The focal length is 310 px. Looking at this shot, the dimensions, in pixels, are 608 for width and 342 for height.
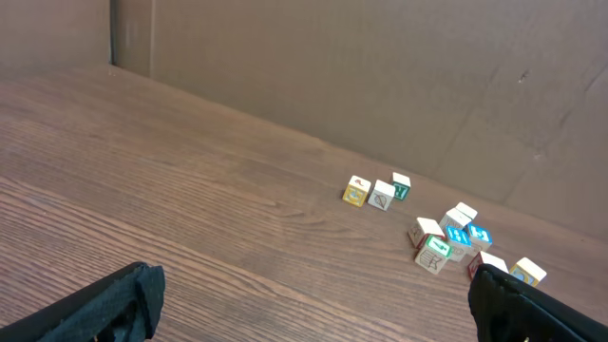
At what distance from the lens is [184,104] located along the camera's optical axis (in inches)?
23.29

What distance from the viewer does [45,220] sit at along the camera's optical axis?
28.5cm

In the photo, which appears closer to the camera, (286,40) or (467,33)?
(467,33)

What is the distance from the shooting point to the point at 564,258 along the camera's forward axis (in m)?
0.498

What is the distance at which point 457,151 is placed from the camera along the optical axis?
0.593 metres

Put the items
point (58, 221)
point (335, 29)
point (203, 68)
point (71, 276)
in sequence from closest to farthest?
point (71, 276), point (58, 221), point (335, 29), point (203, 68)

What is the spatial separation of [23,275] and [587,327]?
331 mm

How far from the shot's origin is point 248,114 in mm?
634

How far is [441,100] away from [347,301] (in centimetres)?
41.8

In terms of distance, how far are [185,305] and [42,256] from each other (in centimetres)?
12.7

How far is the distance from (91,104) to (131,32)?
0.919ft

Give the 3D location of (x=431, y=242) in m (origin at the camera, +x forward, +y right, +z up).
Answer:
(0.379, 0.156, -0.087)

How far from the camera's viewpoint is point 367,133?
62.5 cm

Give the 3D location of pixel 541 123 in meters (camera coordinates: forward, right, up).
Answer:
(0.537, 0.415, 0.086)

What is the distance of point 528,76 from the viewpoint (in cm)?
51.0

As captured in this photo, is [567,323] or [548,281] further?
[548,281]

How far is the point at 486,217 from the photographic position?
0.548 m
